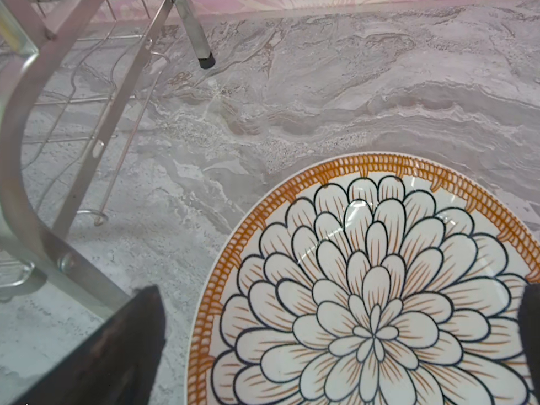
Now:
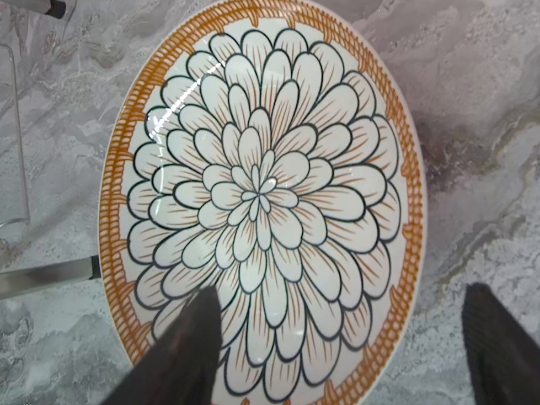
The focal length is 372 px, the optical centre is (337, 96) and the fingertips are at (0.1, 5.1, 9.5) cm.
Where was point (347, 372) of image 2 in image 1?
out of view
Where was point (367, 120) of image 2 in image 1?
[514, 323]
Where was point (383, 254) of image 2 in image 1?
out of view
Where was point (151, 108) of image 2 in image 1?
[303, 197]
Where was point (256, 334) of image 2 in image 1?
out of view
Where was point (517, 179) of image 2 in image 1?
out of view
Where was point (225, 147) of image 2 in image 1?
[350, 271]
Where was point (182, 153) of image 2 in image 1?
[302, 252]
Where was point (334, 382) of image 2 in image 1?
out of view
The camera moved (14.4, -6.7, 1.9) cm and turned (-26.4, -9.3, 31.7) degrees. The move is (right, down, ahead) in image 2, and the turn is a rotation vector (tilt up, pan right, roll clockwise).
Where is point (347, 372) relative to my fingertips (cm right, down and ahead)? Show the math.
Match in image 1: out of view, so can't triangulate
Estimated depth ~ 16.1 cm
Right of the camera ~ 0.4 cm
Down from the camera ~ 11.2 cm
Offset = (right, down, depth) - fingertips = (0.4, 11.2, 16.1) - (0.1, 5.1, 9.5) = (0.3, 6.1, 6.6) cm
Between the fingers? no
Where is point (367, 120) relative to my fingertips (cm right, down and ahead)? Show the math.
Match in image 1: (514, 323)
Lens distortion: small
Without the rotation = (514, 323) rotated by (26.4, 9.3, -31.7) degrees = (622, 11)
Parallax in x = 622 - 367 = 255 px
Pixels from centre = 622 - 337 = 285 px
Depth = (focal length * move right - pixels from centre * move ahead) / parallax = (372 * 14.4 - 285 * 1.9) / 255 = (5356.8 - 541.5) / 255 = 4815.3 / 255 = 18.9 cm
Right of the camera = (x - centre x) * depth / focal length = (367 - 337) * 18.9 / 372 = 1.5 cm
Down from the camera = (y - centre y) * depth / focal length = (120 - 96) * 18.9 / 372 = 1.2 cm
Offset = (right, down, depth) - fingertips = (1.5, 1.2, 18.9) - (0.1, 5.1, 9.5) = (1.4, -3.9, 9.4) cm
Between the fingers? no
